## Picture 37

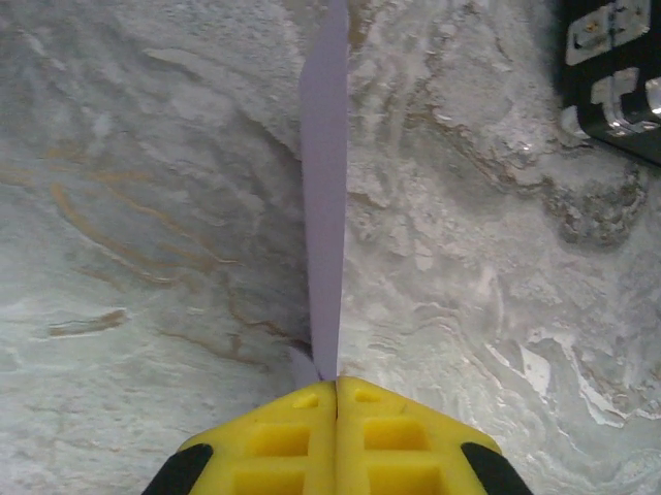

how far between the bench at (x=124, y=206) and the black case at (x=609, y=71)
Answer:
roughly 251mm
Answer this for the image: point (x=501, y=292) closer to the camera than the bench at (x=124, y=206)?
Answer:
no
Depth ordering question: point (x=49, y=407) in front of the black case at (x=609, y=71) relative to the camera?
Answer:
yes
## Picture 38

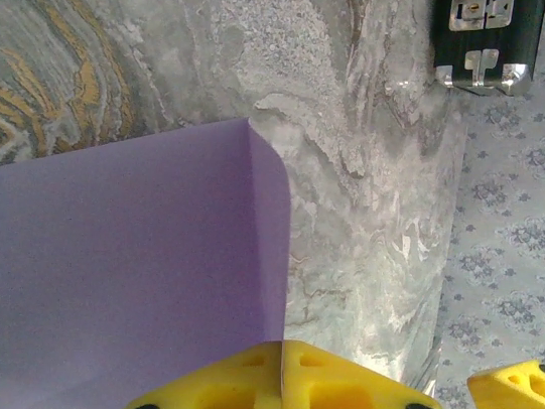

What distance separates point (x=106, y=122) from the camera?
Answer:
roughly 102mm
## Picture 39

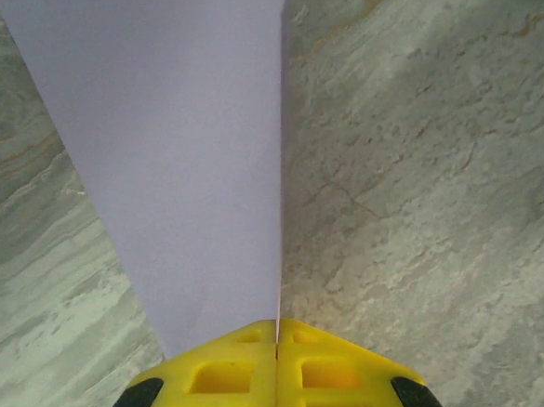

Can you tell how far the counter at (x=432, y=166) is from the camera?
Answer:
roughly 112mm
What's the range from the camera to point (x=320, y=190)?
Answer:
roughly 112mm
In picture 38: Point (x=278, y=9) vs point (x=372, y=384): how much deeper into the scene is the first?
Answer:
roughly 85mm
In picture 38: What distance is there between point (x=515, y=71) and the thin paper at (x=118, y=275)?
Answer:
roughly 308mm
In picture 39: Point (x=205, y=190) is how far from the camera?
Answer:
roughly 113mm
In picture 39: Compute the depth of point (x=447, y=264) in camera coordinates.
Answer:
roughly 110mm
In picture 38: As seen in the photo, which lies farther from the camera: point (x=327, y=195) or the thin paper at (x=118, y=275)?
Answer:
point (x=327, y=195)
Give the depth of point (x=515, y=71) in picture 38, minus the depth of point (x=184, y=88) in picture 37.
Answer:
131mm
